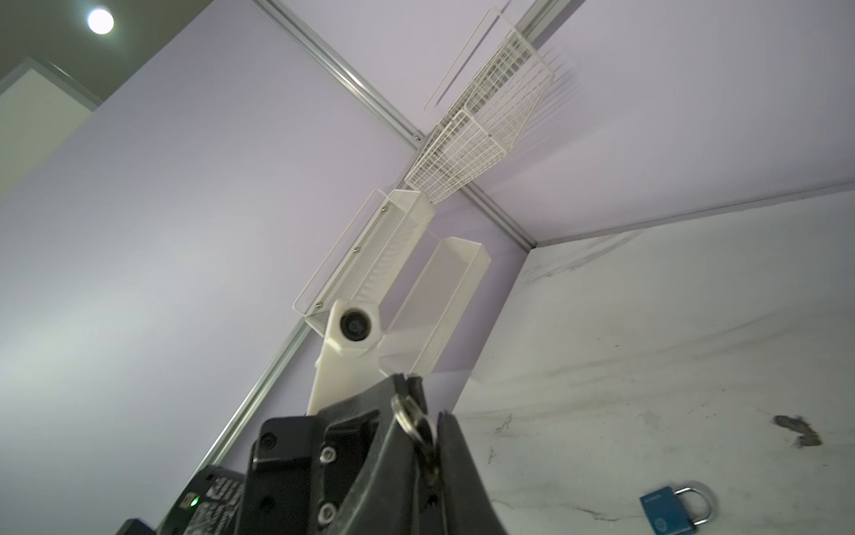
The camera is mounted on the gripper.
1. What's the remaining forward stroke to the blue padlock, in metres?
0.10
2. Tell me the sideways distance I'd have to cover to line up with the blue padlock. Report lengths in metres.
right 0.25
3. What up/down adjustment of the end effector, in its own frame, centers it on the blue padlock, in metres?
down 0.27
